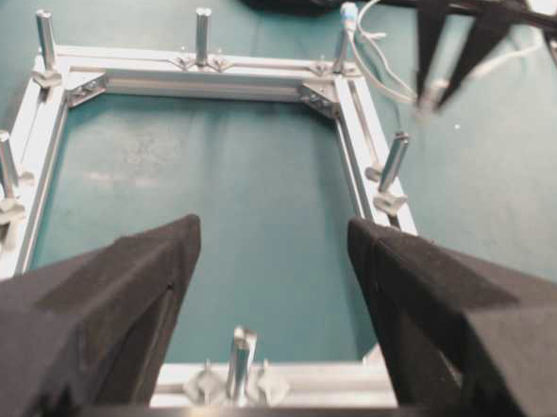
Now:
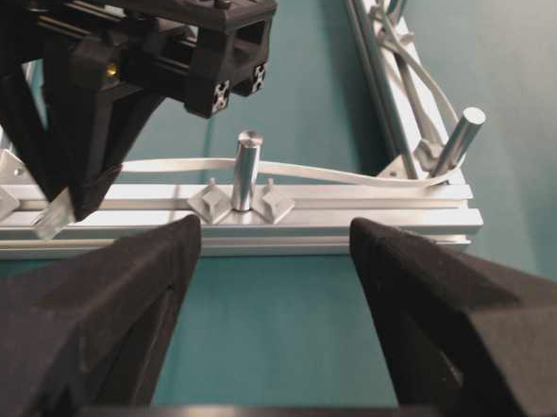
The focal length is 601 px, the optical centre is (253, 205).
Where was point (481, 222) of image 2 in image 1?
hidden
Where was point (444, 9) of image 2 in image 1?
[435, 157]
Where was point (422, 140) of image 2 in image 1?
hidden
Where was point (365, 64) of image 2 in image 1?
hidden
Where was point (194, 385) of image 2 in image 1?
out of view
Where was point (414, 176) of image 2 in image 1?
hidden
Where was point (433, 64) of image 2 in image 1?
[426, 217]
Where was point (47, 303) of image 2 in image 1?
on the gripper
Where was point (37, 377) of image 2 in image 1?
on the gripper
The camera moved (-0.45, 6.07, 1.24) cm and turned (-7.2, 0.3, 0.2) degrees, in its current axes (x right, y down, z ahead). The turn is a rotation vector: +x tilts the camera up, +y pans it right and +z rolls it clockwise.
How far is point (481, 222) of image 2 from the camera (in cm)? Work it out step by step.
Same point in image 1: hidden, so can't triangulate
Depth by eye ≈ 34.6 cm
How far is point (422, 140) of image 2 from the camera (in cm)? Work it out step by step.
Same point in image 1: hidden, so can't triangulate
Depth by eye ≈ 37.5 cm
